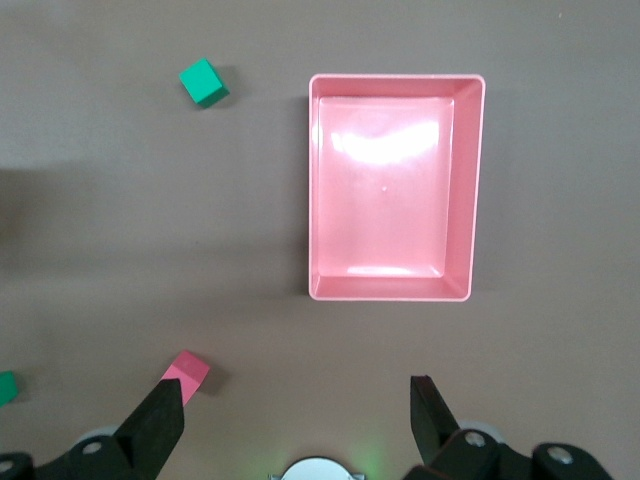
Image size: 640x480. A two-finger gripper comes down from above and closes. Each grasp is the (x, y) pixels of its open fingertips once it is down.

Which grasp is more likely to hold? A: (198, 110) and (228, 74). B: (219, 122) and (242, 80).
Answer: A

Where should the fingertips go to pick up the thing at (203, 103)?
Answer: [[189, 97], [226, 72]]

